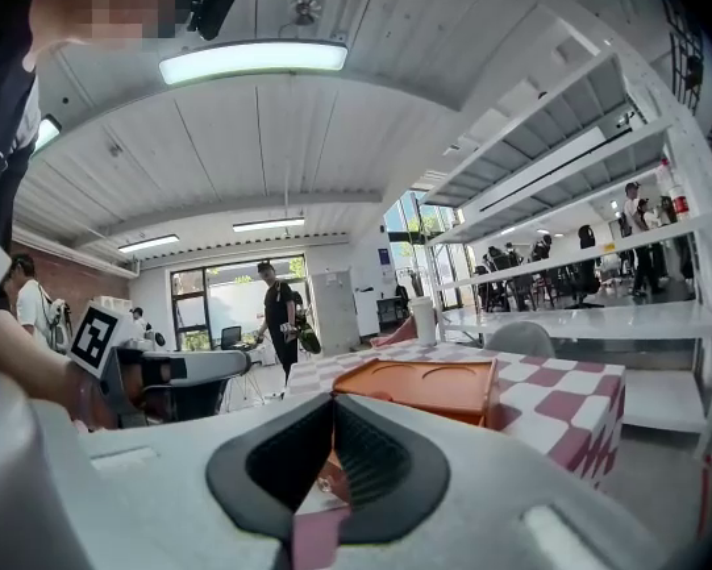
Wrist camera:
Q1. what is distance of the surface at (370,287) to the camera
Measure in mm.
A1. 4935

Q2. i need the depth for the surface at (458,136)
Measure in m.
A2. 1.825

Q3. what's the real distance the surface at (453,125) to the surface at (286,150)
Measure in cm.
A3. 191.8

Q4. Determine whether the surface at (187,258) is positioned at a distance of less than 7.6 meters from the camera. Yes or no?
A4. yes

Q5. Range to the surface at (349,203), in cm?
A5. 327.2

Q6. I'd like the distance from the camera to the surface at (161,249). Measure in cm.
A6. 328.9

